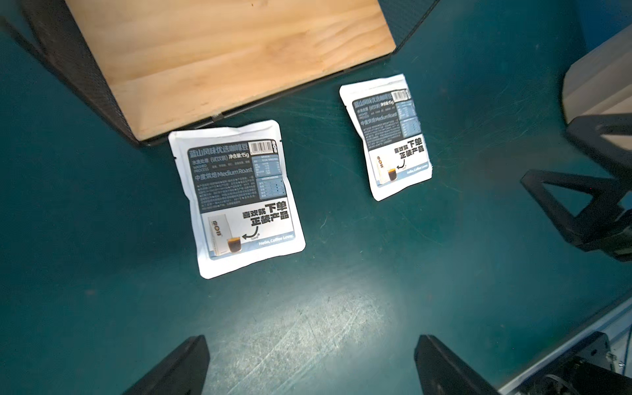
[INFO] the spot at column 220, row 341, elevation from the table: 0.0 inches.
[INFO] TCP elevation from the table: 4.9 inches.
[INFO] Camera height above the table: 8.6 inches.
